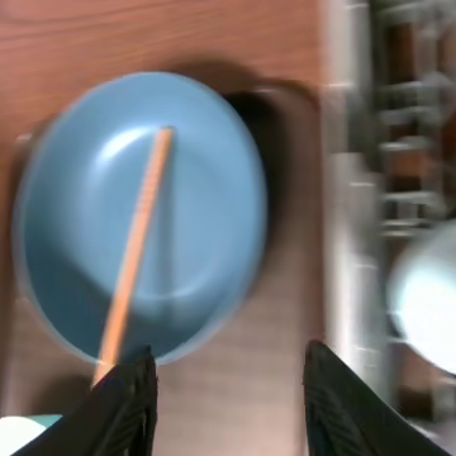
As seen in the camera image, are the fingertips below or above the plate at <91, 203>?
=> below
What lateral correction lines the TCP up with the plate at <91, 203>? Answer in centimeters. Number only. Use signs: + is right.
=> -11.0
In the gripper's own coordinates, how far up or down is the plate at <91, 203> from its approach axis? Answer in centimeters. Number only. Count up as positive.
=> -5.5
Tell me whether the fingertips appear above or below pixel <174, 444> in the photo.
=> above
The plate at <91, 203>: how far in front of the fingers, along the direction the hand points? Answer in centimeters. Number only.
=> 25.0
